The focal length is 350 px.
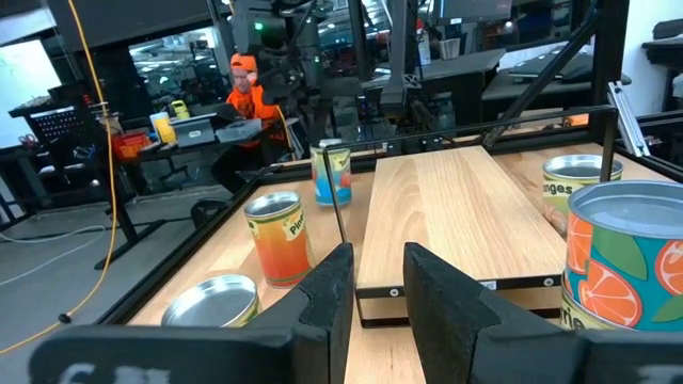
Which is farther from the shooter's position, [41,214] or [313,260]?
[41,214]

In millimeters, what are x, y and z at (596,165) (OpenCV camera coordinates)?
(258, -31, 351)

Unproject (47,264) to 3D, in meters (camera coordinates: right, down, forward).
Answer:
(-2.557, 0.587, 2.942)

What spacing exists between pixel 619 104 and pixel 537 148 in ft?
0.489

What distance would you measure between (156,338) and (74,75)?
3.914 metres

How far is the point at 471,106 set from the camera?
1.047m

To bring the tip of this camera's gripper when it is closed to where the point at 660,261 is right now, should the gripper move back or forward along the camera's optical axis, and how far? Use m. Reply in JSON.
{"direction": "forward", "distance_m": 0.041}

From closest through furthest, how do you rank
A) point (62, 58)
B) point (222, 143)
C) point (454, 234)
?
point (454, 234) → point (222, 143) → point (62, 58)

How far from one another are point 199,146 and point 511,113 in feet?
5.379

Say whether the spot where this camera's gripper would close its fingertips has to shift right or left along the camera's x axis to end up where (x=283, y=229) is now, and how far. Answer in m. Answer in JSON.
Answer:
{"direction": "left", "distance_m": 0.079}

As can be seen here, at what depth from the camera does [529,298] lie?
0.294m

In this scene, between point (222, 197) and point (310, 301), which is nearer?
point (310, 301)

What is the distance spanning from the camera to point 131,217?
3.471m

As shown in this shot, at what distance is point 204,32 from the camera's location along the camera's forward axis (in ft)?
10.254

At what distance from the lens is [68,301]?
2291 mm

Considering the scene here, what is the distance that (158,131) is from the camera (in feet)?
6.477

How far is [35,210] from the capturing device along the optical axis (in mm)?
3922

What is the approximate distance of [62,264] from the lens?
288.5cm

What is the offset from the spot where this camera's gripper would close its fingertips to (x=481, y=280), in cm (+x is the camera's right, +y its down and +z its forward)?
(10.9, 5.4, 18.9)

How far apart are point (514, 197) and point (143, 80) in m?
3.632

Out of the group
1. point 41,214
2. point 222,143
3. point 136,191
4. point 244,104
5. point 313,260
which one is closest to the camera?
point 313,260

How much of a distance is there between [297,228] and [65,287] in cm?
294.6

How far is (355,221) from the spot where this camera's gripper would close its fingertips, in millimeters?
442

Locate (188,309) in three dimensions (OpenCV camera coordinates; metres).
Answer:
(-0.115, 0.084, 0.253)

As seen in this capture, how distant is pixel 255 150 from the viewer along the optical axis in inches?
106.88

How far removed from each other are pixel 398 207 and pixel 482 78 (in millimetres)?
733
